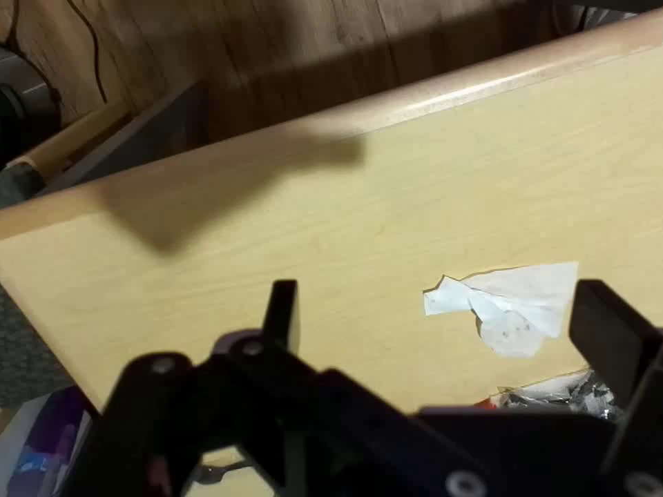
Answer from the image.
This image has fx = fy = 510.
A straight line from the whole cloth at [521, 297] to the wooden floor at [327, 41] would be 81.6 centimeters long.
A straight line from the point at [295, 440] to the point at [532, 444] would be 4.3 centimeters long.
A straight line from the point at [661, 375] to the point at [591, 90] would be 42.6 centimeters long.
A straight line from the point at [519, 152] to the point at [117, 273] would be 42.5 centimeters long.
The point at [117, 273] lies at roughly 54.0 centimeters from the camera.
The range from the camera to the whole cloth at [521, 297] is 56.1 centimeters.
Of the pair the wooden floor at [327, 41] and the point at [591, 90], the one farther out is the wooden floor at [327, 41].
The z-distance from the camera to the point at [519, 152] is 47.8 centimeters.
